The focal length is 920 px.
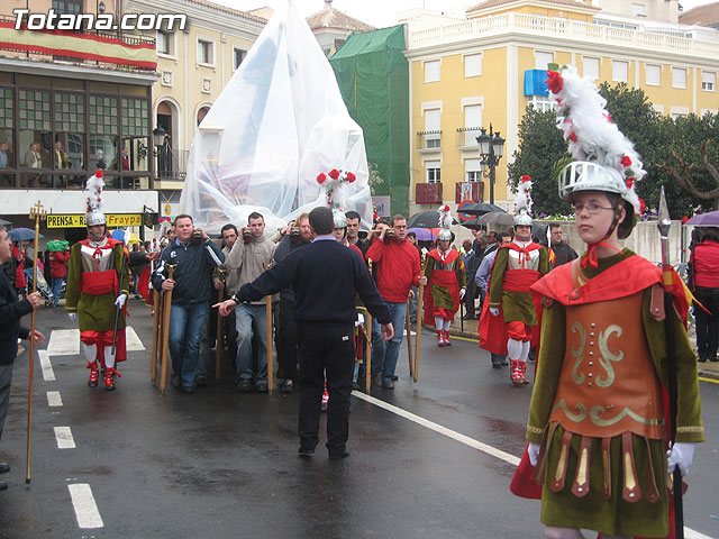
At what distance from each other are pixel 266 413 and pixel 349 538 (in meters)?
3.78

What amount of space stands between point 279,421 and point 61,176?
2667cm

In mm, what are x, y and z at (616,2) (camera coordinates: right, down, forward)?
(21308, -22147, 76562)

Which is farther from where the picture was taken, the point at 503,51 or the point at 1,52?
the point at 503,51

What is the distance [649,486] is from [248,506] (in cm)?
294

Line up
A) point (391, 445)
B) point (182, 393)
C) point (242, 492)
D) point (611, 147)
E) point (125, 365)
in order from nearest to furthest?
1. point (611, 147)
2. point (242, 492)
3. point (391, 445)
4. point (182, 393)
5. point (125, 365)

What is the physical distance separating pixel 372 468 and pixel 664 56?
179ft

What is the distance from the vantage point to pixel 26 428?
8383mm

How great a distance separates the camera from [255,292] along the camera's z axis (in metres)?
7.19

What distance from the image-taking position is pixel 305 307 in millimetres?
7246

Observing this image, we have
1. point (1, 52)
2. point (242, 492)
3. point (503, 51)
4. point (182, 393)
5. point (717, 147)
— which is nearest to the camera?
point (242, 492)

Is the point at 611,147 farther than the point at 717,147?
No

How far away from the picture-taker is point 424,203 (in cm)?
5478

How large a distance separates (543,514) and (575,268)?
1.11 m

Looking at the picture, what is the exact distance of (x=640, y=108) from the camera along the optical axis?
141 ft

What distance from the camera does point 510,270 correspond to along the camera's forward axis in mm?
11094

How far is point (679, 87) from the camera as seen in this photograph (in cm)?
5725

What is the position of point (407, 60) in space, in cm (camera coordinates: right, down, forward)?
(284, -1246, 5488)

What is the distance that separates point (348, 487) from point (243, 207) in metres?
6.73

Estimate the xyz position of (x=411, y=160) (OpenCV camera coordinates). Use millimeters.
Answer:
(3154, -6613, 55688)

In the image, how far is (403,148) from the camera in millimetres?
55125

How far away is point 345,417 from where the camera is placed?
7.17 meters

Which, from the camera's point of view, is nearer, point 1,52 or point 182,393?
point 182,393
